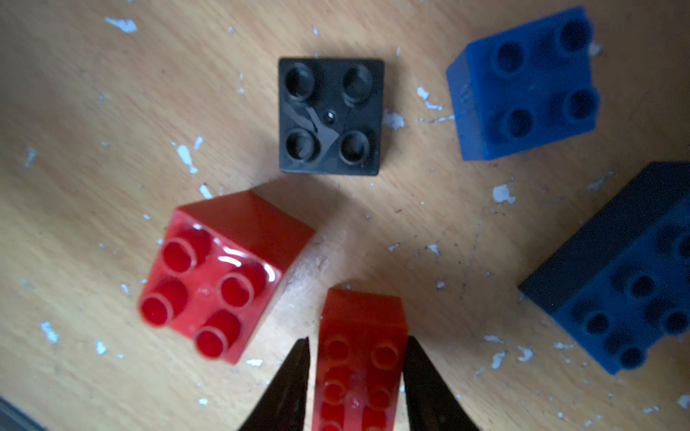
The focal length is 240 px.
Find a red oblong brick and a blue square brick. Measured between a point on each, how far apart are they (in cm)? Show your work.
Red oblong brick: at (360, 324), depth ~ 8.1 cm
Blue square brick: at (522, 82), depth ~ 6.8 cm
Gap in the image plane ~ 8.2 cm
Depth gap = 8.1 - 6.8 = 1.3 cm
Distance = sqrt(gap in the image plane**2 + depth gap**2) = sqrt(8.2**2 + 1.3**2) = 8.3 cm
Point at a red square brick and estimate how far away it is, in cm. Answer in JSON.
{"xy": [220, 283], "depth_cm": 5.8}
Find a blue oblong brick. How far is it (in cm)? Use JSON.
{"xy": [627, 291], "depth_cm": 7.3}
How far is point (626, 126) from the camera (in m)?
0.08
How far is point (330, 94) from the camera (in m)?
0.07
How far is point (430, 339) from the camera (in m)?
0.10
